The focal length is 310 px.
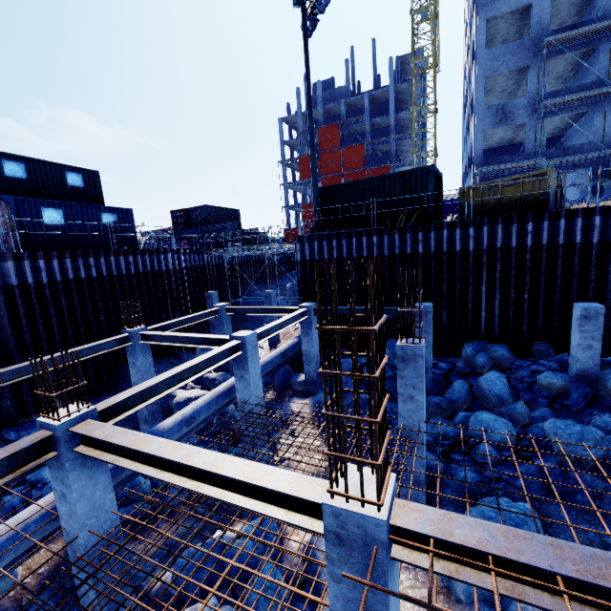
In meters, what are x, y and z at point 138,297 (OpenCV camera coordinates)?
(-9.13, -0.44, 16.73)

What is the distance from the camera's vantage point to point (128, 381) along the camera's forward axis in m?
15.3

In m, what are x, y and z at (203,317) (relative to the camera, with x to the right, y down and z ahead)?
(-4.98, 0.58, 14.97)

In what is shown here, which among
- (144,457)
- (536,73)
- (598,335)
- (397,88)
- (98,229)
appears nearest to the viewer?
(144,457)

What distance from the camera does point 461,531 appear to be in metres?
2.67

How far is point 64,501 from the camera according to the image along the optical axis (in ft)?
16.7

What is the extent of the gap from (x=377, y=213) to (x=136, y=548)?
1539 centimetres

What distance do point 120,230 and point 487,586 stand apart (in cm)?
2127

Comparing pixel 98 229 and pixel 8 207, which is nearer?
pixel 8 207

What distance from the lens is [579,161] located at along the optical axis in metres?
22.5

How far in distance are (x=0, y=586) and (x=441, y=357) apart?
15127mm

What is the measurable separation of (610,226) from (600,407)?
641cm

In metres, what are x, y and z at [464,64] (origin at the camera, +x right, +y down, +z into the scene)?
(19.59, -29.71, 37.66)

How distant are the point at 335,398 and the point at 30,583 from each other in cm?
892

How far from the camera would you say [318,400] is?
1321 centimetres

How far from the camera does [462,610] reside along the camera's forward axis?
5574 mm

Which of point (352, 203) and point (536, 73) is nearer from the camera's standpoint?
point (352, 203)

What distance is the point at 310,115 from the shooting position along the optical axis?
15.3 m

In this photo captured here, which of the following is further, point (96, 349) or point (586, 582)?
point (96, 349)

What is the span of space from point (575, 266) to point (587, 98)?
1930cm

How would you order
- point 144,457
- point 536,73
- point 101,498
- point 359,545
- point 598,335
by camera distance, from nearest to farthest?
point 359,545 → point 144,457 → point 101,498 → point 598,335 → point 536,73

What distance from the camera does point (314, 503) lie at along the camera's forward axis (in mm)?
3102

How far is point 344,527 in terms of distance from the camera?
2.85 metres
